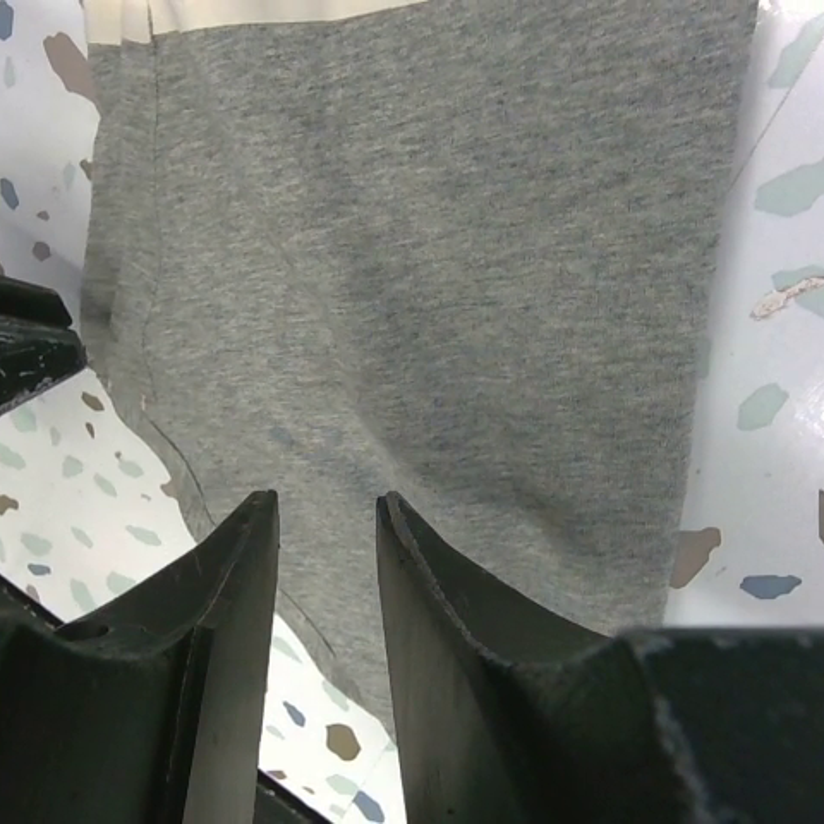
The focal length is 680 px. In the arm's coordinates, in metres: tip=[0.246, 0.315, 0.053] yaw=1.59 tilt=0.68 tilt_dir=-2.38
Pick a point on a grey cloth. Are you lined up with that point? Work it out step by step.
Grey cloth: pixel (404, 244)
Going straight down, the gripper lands at: (396, 439)
Error right in the picture ≈ 0.000 m
Error up in the picture ≈ 0.051 m
Picture right, in the arm's axes = (cos(yaw), sin(yaw)) = (cos(1.59), sin(1.59)) = (-0.019, 1.000)
Picture up, in the arm's axes = (-sin(yaw), cos(yaw)) = (-1.000, -0.019)
Move = error right × picture right + error up × picture up = 0.000 × (-0.019, 1.000) + 0.051 × (-1.000, -0.019) = (-0.051, -0.001) m
Target = tip + move = (0.246, 0.315) + (-0.051, -0.001) = (0.195, 0.314) m
Distance to move = √((-0.051)² + (-0.001)²) = 0.051 m
Lined up (within 0.02 m)? 0.051 ≥ 0.02, so no
